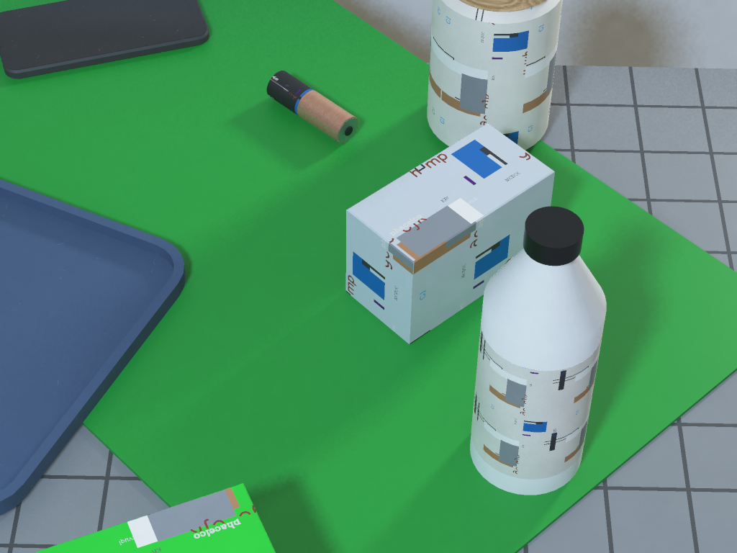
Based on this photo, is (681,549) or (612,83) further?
(612,83)

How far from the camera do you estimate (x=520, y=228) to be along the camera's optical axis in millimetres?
1078

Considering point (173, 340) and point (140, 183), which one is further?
point (140, 183)

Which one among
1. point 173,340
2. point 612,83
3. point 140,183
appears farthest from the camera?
point 612,83

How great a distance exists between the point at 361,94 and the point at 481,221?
0.222 metres

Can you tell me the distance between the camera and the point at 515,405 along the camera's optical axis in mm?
934

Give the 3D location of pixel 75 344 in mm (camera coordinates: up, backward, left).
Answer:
(-42, -1058, 179)

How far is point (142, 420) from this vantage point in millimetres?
1022

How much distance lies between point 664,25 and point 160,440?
839mm

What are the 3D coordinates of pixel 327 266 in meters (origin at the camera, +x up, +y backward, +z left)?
(0.007, -1.110, 0.026)

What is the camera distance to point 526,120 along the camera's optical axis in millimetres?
1159

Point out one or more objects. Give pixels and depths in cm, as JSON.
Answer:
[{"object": "battery", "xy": [312, 106], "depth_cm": 118.8}, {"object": "bottle", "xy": [537, 359], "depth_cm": 90.2}]

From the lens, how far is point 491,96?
1.134m

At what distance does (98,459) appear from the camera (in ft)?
3.297

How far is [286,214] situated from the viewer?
1142 millimetres

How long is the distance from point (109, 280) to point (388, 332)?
181mm

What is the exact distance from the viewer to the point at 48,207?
1130mm

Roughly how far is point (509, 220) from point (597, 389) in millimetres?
116
